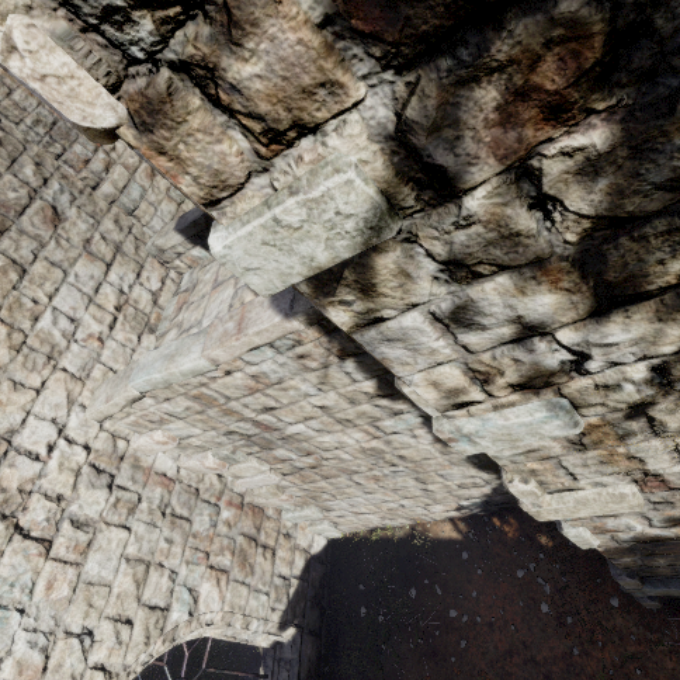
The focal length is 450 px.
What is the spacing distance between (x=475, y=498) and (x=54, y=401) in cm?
626

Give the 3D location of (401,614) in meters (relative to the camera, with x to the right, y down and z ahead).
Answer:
(0.98, 4.48, 7.98)

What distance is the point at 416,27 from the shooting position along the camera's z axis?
101 centimetres

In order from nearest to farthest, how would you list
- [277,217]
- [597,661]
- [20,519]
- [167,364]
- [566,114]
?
[566,114]
[277,217]
[167,364]
[20,519]
[597,661]

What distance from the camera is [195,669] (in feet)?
33.0

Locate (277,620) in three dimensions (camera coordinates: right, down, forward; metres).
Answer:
(-1.07, 4.62, 7.93)

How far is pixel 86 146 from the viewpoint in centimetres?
690

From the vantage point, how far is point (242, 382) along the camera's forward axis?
4920 mm

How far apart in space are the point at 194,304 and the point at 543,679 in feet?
23.1

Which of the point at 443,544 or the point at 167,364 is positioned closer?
the point at 167,364

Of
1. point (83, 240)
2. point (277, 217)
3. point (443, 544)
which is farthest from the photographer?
point (443, 544)

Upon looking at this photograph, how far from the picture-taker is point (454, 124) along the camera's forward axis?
1.20 metres

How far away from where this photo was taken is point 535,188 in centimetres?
135

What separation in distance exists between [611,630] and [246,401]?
541 cm

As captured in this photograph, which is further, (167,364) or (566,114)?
(167,364)

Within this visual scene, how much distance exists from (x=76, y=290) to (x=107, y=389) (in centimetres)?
188

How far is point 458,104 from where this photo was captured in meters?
1.15

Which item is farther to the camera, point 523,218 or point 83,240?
point 83,240

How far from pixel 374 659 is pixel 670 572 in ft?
16.5

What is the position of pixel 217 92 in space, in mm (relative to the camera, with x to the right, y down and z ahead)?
(-333, -672, 1138)

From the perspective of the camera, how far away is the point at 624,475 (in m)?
3.03

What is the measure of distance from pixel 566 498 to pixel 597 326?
191 centimetres

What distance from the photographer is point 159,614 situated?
6339 millimetres
